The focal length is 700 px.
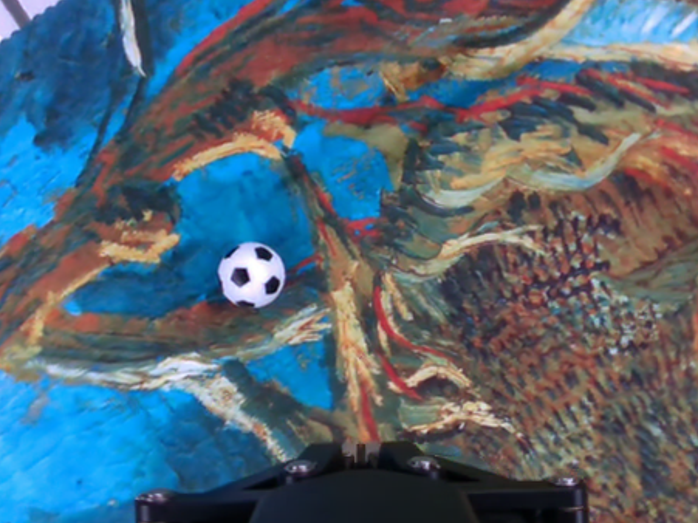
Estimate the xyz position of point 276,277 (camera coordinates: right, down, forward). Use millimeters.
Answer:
(-39, 9, 373)

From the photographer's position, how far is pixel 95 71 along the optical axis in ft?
1.31

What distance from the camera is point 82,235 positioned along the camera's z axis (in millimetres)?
404

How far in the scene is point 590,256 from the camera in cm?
39.0

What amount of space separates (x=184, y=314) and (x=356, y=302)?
3.89 inches

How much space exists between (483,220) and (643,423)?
0.480 ft

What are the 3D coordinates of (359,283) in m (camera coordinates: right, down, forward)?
(0.006, 0.013, 0.397)

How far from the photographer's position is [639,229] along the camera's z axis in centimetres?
38.8

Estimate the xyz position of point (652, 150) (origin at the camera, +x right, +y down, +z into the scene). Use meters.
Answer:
(0.167, -0.061, 0.383)

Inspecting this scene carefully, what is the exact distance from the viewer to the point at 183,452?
40.7 cm

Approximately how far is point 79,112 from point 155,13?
0.07 m

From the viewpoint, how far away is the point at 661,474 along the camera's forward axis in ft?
1.29

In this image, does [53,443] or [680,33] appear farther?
[53,443]

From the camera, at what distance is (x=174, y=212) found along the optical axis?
400mm

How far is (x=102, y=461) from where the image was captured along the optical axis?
0.41m

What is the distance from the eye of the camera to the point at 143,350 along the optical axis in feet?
1.33

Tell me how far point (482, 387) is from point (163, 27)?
27.1cm

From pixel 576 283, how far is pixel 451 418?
104 mm

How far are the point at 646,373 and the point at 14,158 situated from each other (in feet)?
1.24
